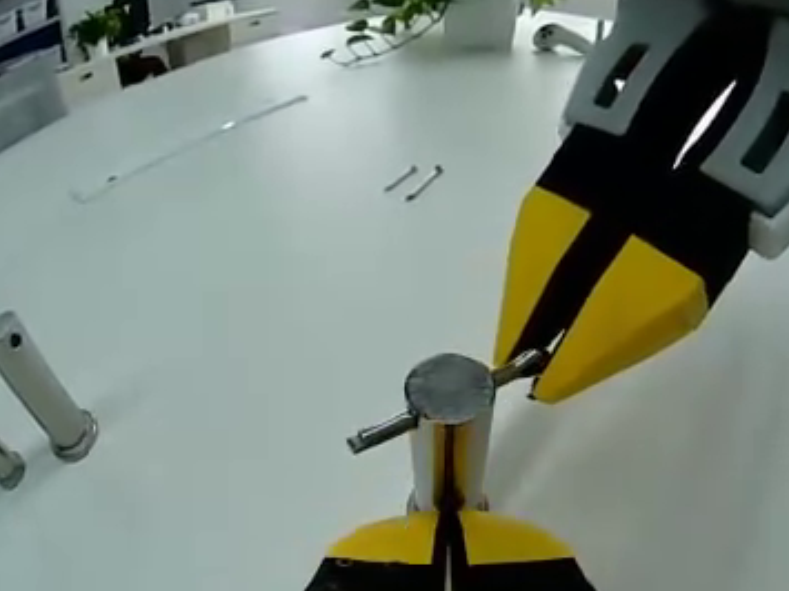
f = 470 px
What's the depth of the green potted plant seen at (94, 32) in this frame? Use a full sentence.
From the viewpoint of this photo, the green potted plant seen at (94, 32) is 1.987 metres away.
